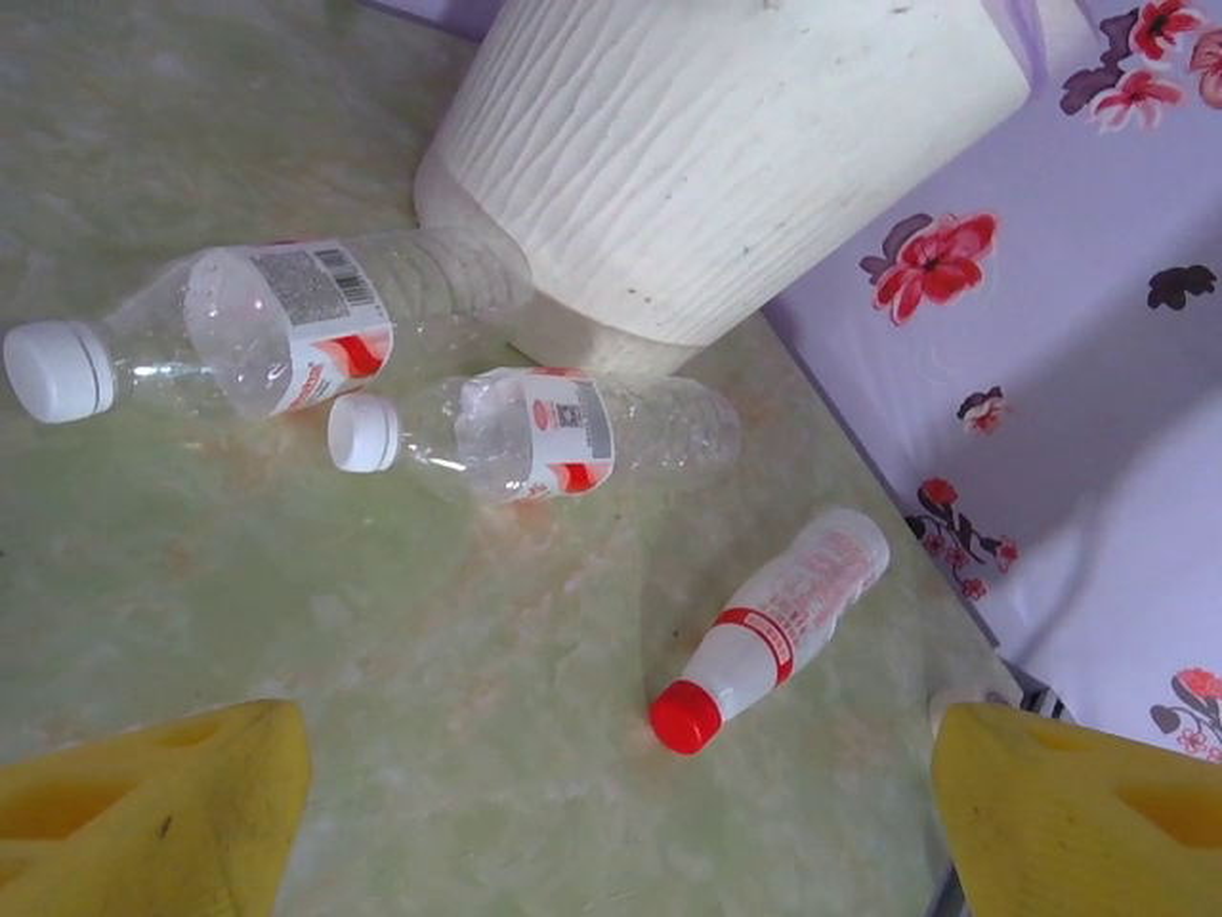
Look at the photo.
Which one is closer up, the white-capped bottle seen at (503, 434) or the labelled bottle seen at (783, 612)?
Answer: The white-capped bottle.
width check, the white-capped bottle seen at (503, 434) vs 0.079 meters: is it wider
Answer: No.
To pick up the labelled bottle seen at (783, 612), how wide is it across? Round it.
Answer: 0.05 meters.
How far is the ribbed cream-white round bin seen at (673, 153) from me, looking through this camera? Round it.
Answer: 0.36 meters.
